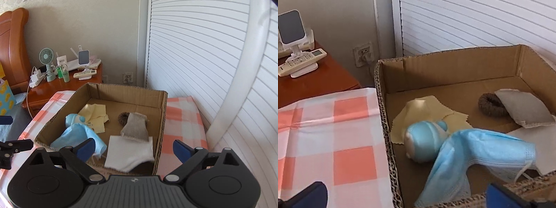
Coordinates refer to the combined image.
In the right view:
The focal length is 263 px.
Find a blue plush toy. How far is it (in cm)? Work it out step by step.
Location: (422, 140)
Edges: (404, 143), (445, 139)
Size in pixels = sqrt((445 - 404)^2 + (143 - 139)^2) = 41 px
True size ≈ 4.4 cm
Distance = focal length * true size / size in pixels = 263 * 4.4 / 41 = 28.2 cm
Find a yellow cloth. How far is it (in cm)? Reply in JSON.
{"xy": [428, 112], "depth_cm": 32.9}
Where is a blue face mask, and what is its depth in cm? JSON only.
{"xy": [475, 159], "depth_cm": 28.5}
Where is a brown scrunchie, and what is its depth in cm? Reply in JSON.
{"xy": [487, 104], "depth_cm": 35.1}
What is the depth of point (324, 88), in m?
0.556
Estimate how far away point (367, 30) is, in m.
0.956
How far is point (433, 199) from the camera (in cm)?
23.7
